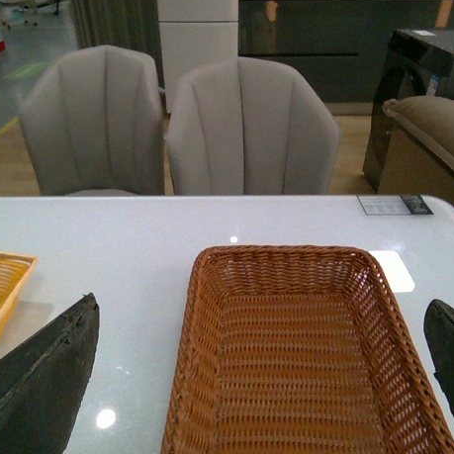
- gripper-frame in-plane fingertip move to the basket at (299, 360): 7.4cm to the right, 30.9cm down
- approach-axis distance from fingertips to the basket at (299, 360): 24.8cm
